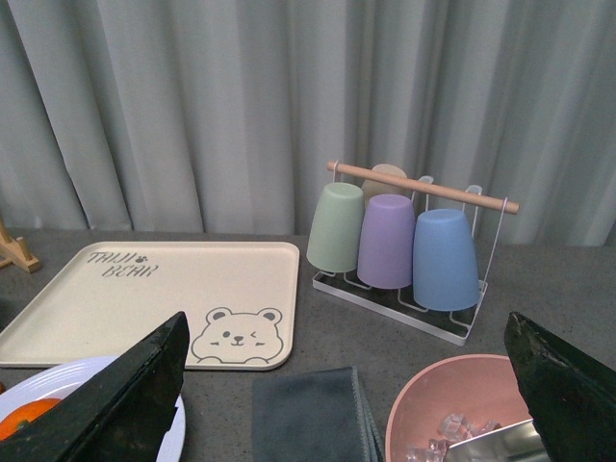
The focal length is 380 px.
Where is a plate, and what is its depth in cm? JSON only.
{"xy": [63, 379], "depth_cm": 41.9}
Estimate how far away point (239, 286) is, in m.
0.588
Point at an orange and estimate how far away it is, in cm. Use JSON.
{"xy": [33, 409], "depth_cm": 35.2}
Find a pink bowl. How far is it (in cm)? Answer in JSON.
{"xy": [474, 385], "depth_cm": 34.3}
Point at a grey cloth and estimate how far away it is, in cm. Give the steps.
Position in the image: (313, 416)
Edges: (252, 414), (371, 414)
Span in the image = 371 - 252 = 119 px
Physical span: about 11.9 cm
Depth = focal length * physical span / span in the image = 380 * 11.9 / 119 = 38.0 cm
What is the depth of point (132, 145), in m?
0.632
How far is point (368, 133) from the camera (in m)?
0.667
